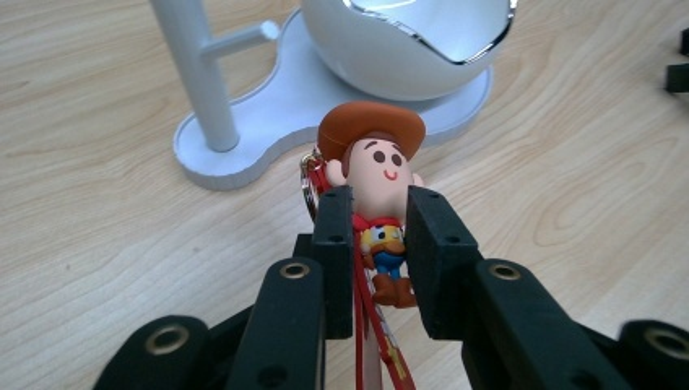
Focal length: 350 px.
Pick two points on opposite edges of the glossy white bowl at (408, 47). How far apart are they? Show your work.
True span: about 10.5 cm
Edges: (317, 50), (496, 50)
Span in pixels = 496 - 317 = 179 px
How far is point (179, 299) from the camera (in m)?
0.187
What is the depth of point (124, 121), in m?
0.236
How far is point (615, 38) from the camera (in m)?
0.342
